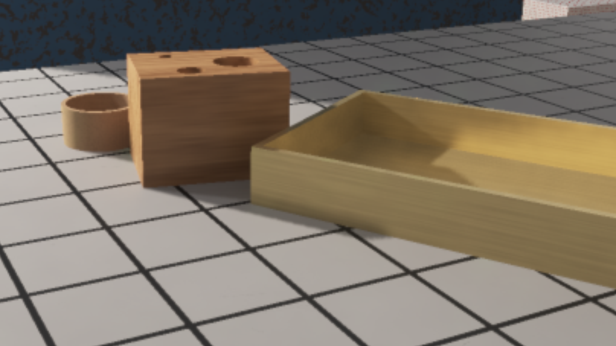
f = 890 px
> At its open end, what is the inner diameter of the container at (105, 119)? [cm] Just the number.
4.4
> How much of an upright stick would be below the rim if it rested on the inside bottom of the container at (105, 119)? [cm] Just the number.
2.2
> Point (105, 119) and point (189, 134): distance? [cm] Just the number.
7.9
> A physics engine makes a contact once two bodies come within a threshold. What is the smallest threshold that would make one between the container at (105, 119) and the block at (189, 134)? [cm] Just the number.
0.8
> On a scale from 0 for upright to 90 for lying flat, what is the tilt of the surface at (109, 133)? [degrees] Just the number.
1
